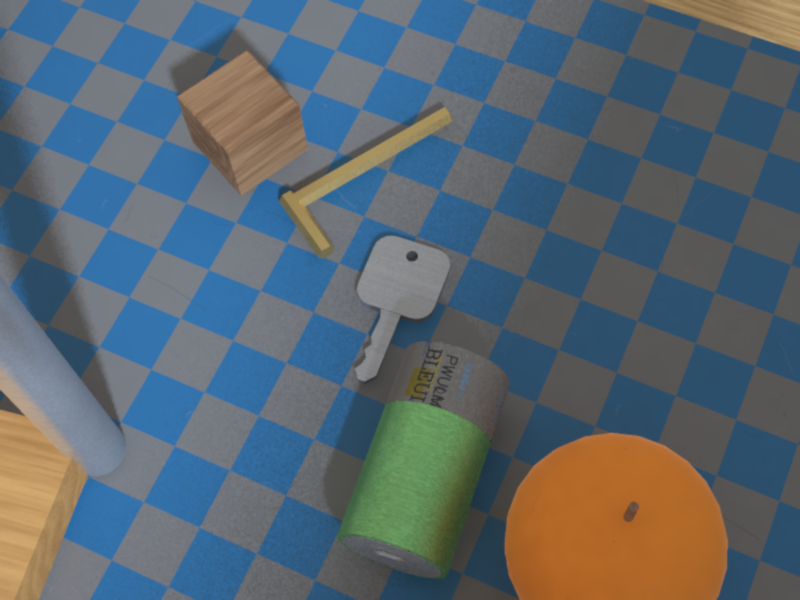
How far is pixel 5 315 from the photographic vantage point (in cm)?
26.8

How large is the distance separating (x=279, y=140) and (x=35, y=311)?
9.8 centimetres

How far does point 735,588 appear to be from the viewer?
13.52 inches

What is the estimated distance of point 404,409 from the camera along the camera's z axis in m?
0.338

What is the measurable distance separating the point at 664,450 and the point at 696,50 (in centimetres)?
17.3

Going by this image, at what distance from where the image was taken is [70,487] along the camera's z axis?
1.155 feet

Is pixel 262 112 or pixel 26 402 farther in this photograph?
pixel 262 112

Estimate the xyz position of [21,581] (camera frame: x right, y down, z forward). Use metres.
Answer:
(-0.106, 0.079, 0.333)

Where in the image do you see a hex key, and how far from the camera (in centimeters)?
[348, 173], 40.2 centimeters

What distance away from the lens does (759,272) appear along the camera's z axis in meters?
0.386

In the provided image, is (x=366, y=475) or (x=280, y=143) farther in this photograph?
(x=280, y=143)

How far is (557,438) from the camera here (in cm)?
36.5

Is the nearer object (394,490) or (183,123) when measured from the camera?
(394,490)

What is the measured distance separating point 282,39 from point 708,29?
0.155 metres

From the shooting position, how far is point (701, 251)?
0.390m

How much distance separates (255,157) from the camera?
0.393 metres

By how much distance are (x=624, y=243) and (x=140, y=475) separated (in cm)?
17.3

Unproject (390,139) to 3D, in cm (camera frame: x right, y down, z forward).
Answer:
(-0.3, -5.5, 40.6)
